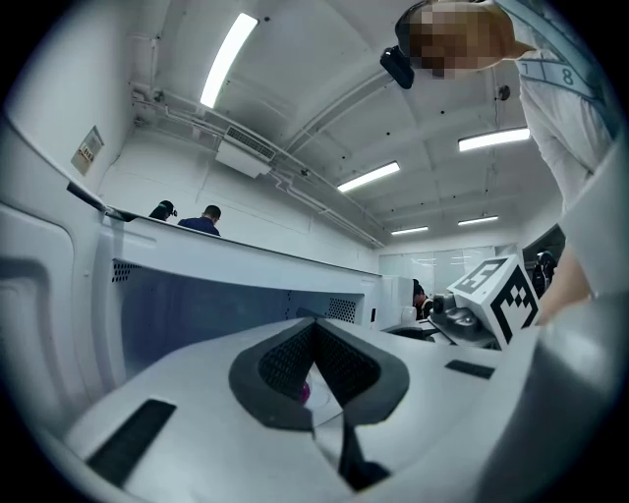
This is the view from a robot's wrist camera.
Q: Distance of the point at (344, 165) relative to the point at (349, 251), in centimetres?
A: 270.1 cm.
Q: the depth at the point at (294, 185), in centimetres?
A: 308.8 cm.
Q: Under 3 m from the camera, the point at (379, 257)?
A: No.
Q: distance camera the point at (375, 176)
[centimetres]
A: 220.6 cm.
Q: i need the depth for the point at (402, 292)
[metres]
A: 0.235 m.
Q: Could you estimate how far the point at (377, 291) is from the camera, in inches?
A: 9.5 in.
